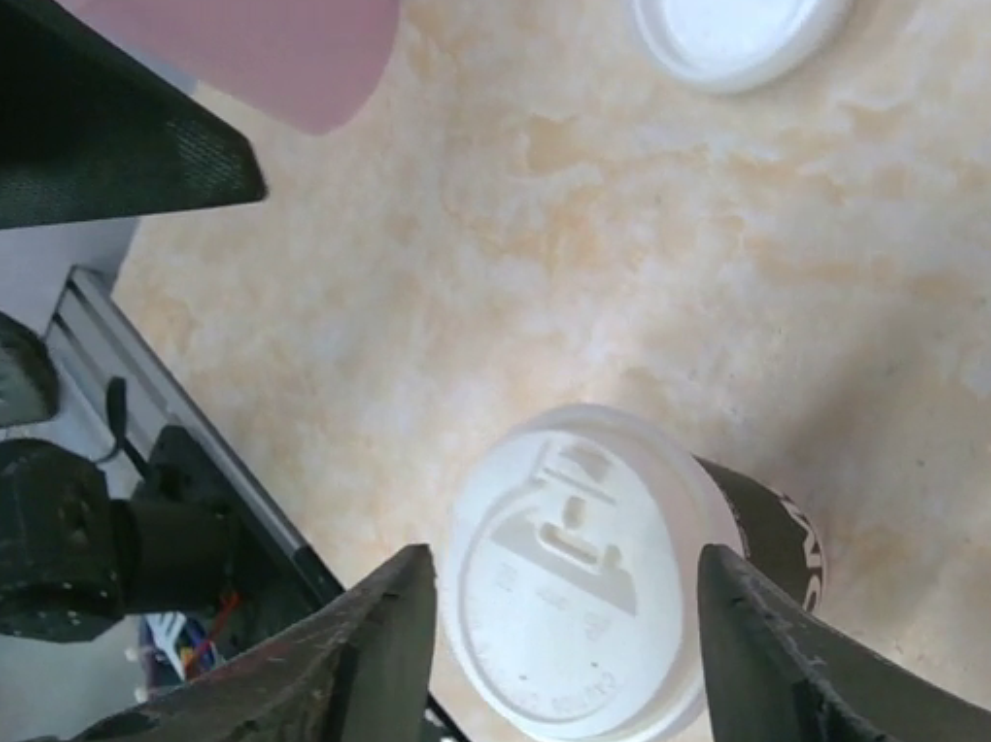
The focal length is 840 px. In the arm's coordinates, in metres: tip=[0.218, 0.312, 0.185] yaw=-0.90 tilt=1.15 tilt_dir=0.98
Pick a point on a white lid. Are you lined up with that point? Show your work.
White lid: at (591, 509)
Where the gripper would land if lowered straight down: (856, 580)
Offset right in the image ≈ -0.028 m
Offset up in the image ≈ 0.015 m
Image right, in the arm's axes = (cos(yaw), sin(yaw)) = (cos(-0.90), sin(-0.90)) = (0.622, -0.783)
Image up, in the arm's axes = (-sin(yaw), cos(yaw)) = (0.783, 0.622)
Move = offset right × image right + offset up × image up = -0.028 × (0.622, -0.783) + 0.015 × (0.783, 0.622) = (-0.006, 0.031) m
New position = tip + move = (0.218, 0.312) + (-0.006, 0.031) = (0.212, 0.343) m
Distance to move = √((-0.006)² + 0.031²) = 0.032 m
Lined up (within 0.02 m)? 0.032 ≥ 0.02, so no
